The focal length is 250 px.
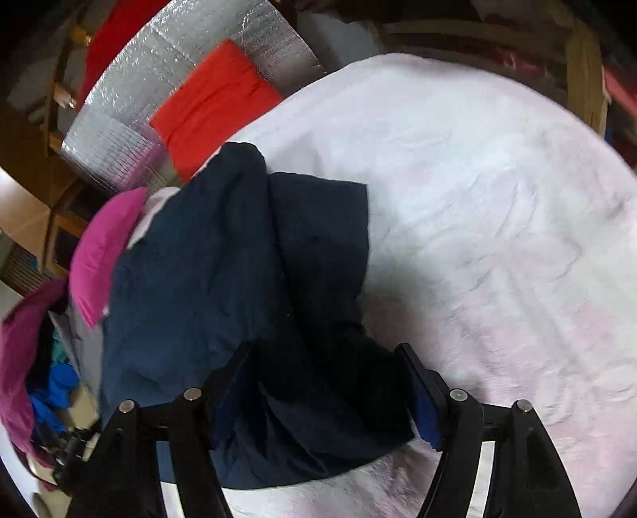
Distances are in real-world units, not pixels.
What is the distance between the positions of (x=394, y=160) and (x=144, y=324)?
25.6 cm

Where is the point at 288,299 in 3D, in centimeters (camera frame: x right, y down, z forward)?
(-1.7, 0.9, 12.2)

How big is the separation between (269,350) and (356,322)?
0.044 m

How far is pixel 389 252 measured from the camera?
15.2 cm

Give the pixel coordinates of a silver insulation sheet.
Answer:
(167, 80)

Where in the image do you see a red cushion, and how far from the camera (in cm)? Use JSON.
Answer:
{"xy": [215, 99], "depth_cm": 53.1}

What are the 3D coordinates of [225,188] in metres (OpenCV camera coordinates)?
(-0.083, -0.079, 0.188)

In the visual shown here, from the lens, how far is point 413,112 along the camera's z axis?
0.658ft

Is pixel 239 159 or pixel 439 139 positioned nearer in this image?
pixel 439 139

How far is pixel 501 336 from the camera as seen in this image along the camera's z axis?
0.313 ft

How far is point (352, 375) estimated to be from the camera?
0.335ft

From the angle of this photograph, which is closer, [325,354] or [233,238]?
[325,354]

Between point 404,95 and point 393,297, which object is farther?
point 404,95

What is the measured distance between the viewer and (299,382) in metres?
0.099

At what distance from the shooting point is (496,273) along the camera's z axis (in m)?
0.109

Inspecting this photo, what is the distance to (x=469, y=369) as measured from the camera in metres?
0.098

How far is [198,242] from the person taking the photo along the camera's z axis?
0.171 m

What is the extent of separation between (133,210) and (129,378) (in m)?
0.527

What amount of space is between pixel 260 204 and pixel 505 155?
0.188 metres
